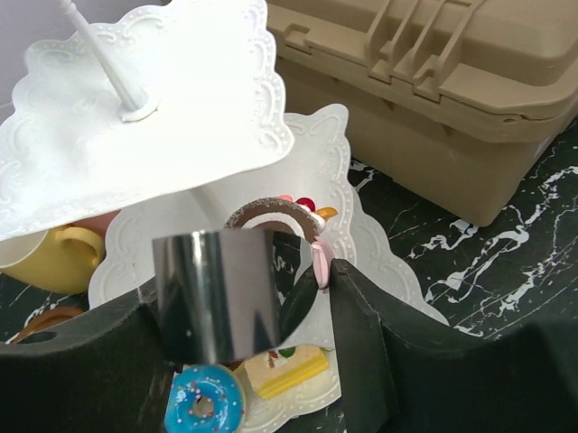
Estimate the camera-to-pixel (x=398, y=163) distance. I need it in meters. About 0.390 metres
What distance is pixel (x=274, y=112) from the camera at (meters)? About 0.154 metres
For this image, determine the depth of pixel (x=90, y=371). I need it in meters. About 0.062 metres
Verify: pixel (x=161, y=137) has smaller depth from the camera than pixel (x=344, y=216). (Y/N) Y
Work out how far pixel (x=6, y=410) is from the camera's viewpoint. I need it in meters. About 0.048 metres
